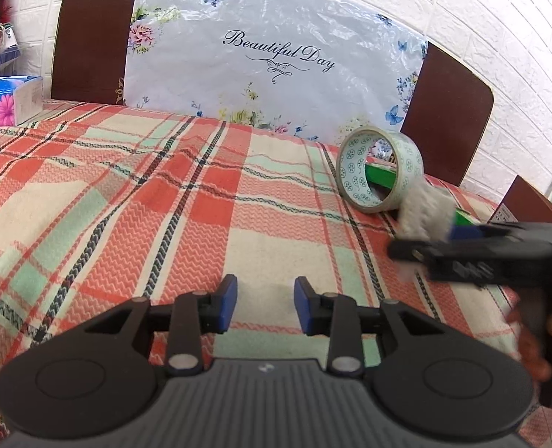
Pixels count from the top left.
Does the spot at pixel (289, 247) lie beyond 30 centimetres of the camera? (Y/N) N.
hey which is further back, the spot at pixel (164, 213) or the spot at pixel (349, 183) The spot at pixel (349, 183).
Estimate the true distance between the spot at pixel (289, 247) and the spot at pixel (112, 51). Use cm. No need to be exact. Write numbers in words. Thirty-nine centimetres.
